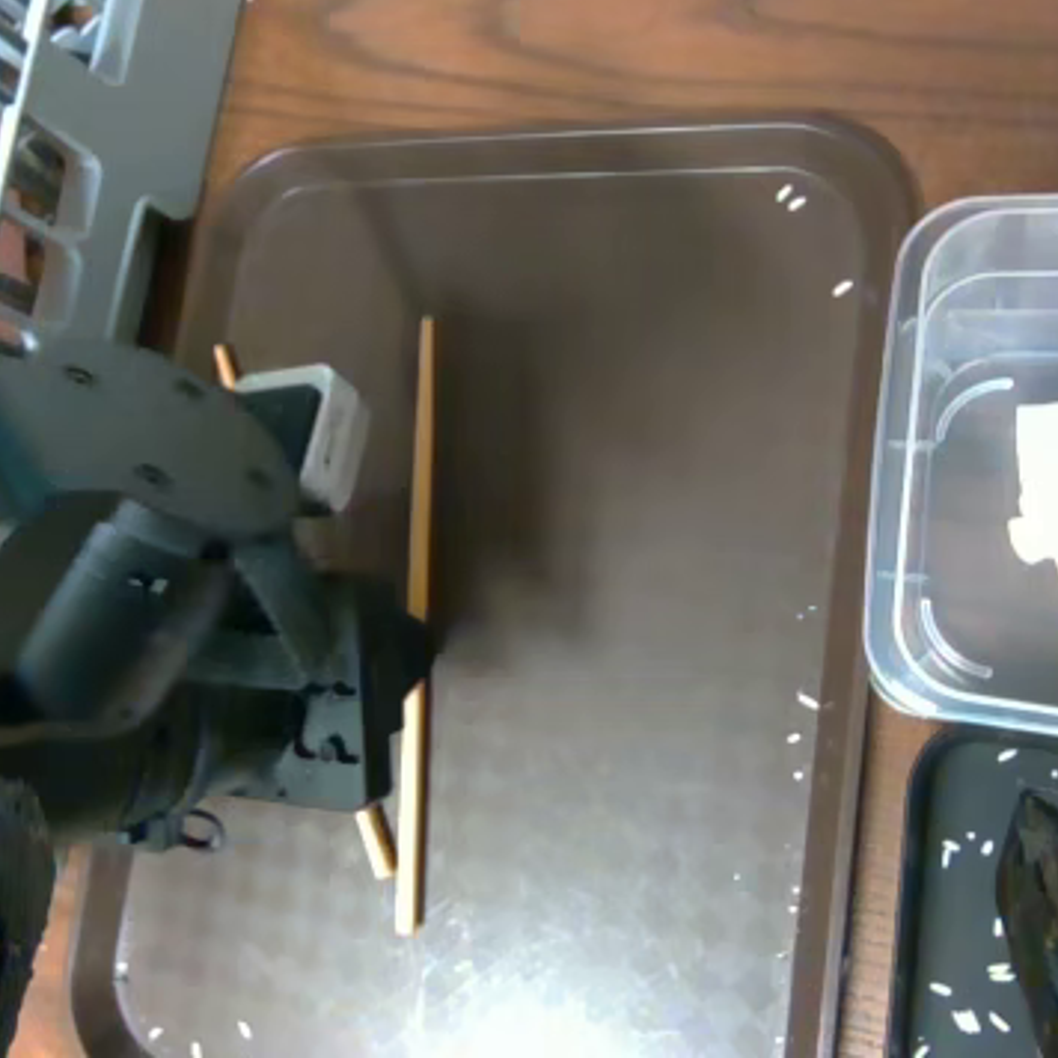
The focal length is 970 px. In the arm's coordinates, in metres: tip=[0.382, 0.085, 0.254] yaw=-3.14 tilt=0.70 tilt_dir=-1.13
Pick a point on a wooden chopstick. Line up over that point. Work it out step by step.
Wooden chopstick: pixel (378, 839)
Going straight down, the gripper lands at: (760, 758)
Gap right in the picture ≈ -0.143 m
Gap up in the picture ≈ -0.034 m
Picture right, in the arm's axes = (cos(yaw), sin(yaw)) = (cos(-3.14), sin(-3.14)) = (-1.000, -0.002)
Picture up, in the arm's axes = (-sin(yaw), cos(yaw)) = (0.002, -1.000)
Move = gap right · picture right + gap up · picture up = -0.143 · (-1.000, -0.002) + (-0.034) · (0.002, -1.000) = (0.143, 0.034) m
Goal = tip + move = (0.382, 0.085) + (0.143, 0.034) = (0.525, 0.119) m
Length of the move = √(0.143² + 0.034²) = 0.147 m
Lined up before the move (within 0.02 m)? 0.147 ≥ 0.02, so no
